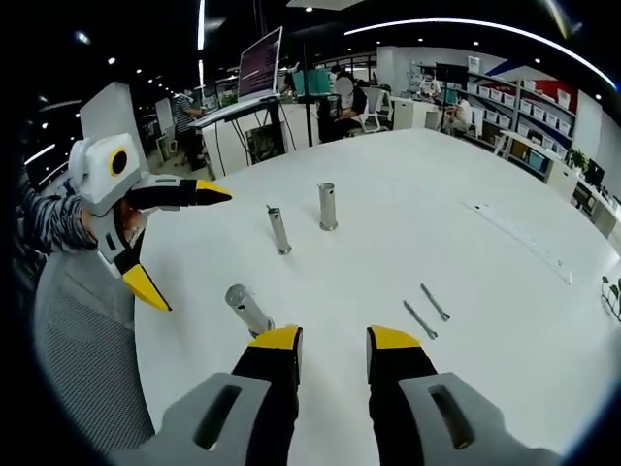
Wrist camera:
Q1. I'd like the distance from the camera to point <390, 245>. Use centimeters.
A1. 25.6 cm, roughly.

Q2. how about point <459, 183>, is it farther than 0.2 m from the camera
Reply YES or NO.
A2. YES.

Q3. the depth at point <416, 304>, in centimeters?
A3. It's 18.8 cm away.

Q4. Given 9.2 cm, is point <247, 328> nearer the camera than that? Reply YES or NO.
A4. NO.

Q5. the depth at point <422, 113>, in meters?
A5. Somewhere near 2.653 m.

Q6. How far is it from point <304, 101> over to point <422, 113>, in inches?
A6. It's about 90.9 in.

